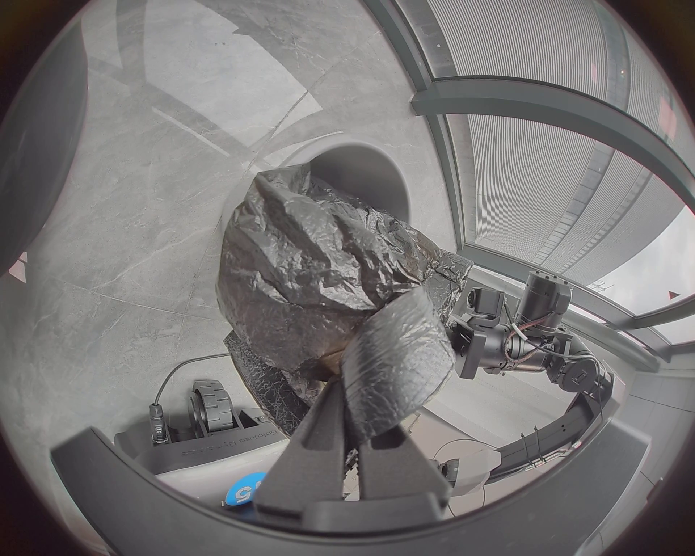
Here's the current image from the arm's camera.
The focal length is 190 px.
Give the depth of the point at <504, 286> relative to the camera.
~143.5 centimetres
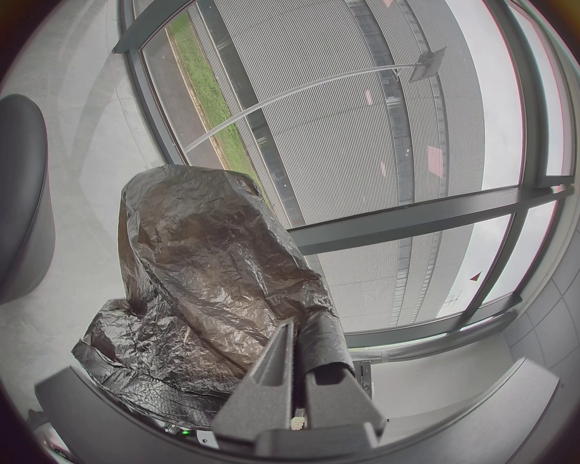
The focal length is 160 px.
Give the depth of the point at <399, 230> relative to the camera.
~61.2 centimetres
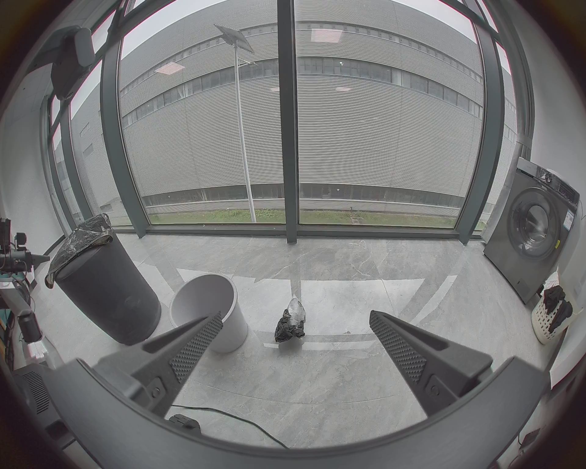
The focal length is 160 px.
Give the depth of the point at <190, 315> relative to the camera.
~47.2 centimetres
